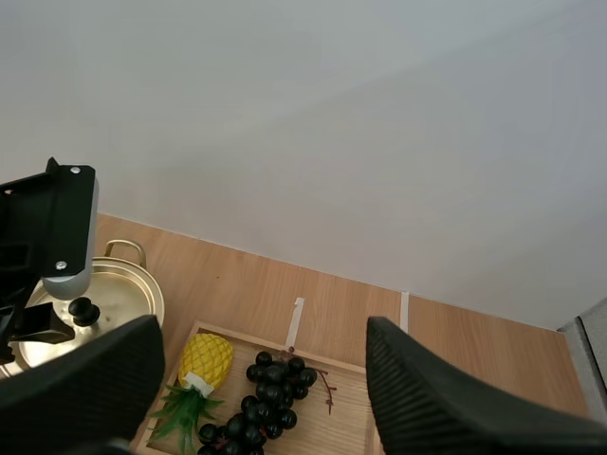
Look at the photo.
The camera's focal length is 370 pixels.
[request] Pick the nearer of the spot at pixel (x=14, y=81) and the spot at pixel (x=257, y=258).
[reply] spot at pixel (x=14, y=81)
[request] Find the real distance, not the image one, between the spot at pixel (x=14, y=81) and the spot at pixel (x=349, y=320). (Unit: meters)
[reply] 0.54
[request] Estimate the camera's range to the spot at pixel (x=76, y=83). (Unit: meters)
[reply] 0.43
